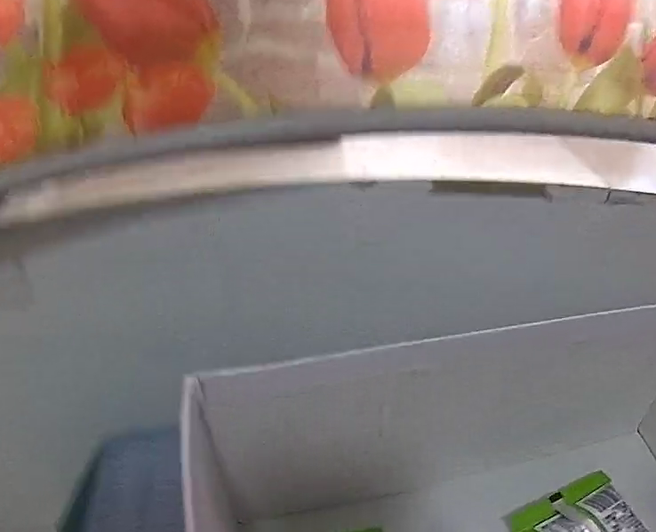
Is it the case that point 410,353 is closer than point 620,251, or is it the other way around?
point 410,353

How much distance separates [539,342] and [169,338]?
0.947 feet

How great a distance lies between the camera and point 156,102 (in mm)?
306

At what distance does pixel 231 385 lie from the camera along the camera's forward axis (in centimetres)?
23.2

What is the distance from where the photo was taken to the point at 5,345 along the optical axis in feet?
1.38

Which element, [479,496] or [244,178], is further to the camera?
[244,178]

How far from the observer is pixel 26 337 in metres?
0.42

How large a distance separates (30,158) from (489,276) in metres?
0.34

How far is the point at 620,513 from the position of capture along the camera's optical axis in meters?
0.26

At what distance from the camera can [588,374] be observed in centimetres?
28.1

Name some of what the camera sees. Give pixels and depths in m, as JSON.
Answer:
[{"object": "white cardboard box", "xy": [415, 421], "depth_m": 0.266}]

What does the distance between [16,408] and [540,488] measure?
0.47 metres

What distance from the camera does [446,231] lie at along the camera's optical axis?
39.2cm

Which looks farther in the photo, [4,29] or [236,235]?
[236,235]

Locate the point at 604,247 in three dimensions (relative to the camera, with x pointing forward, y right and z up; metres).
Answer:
(0.399, 0.218, 0.024)

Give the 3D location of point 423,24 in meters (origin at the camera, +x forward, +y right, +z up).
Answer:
(0.302, 0.053, 0.147)

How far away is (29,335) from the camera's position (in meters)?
0.42

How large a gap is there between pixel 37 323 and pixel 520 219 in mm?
391
